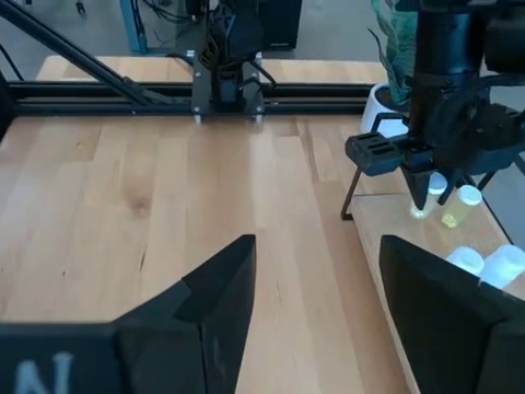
- How far am I from the small yellowish bottle near (x=436, y=180), measured at the fingertips? (Unit: mm) Leave out the unit.
= 319
- For the tool to point directly at the white bottle near (x=508, y=262), does it move up or down in the camera picture?
= down
- Range to the cap near (x=468, y=193)? (Unit: mm) Leave out the unit.
= 426
- I need to center on the white bottle near (x=508, y=262). Shift left or right?
= right
- How much approach distance remains between the fingertips and the white bottle near (x=508, y=262)? (Unit: mm) Leave out the unit.
= 224
- To grab the cap near (x=468, y=193), do I steer left or right?
= right
